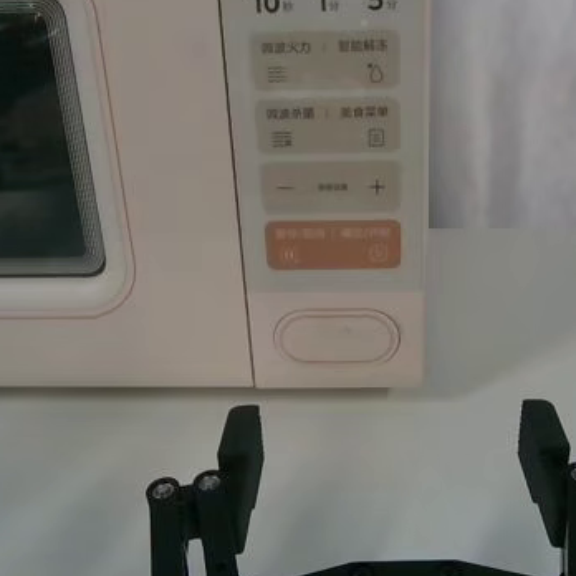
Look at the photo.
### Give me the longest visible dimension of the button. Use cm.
5.7 cm end to end.

